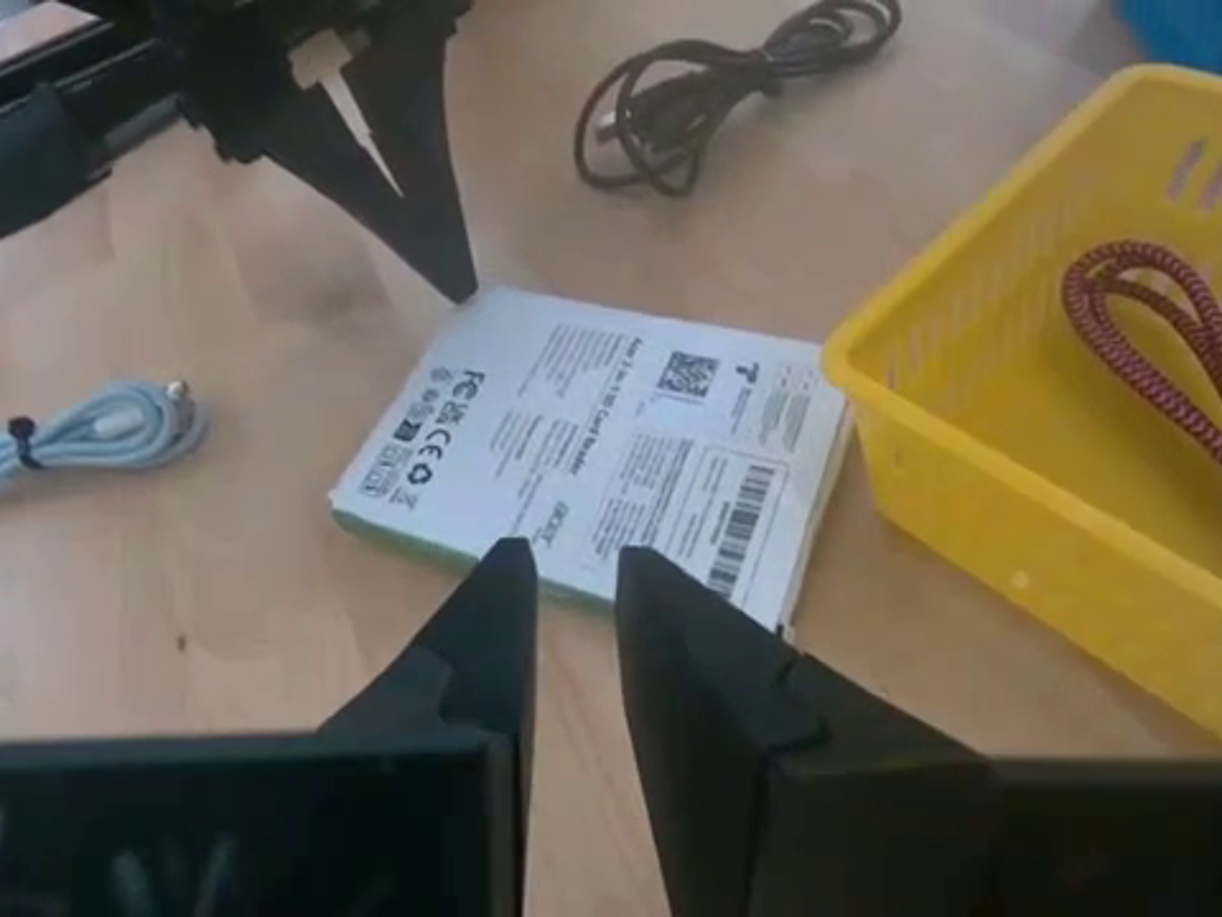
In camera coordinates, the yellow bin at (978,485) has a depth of 5.6 inches.
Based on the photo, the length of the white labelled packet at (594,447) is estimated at 4.7 inches.
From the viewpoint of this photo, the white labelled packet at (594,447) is 8.4 inches away.
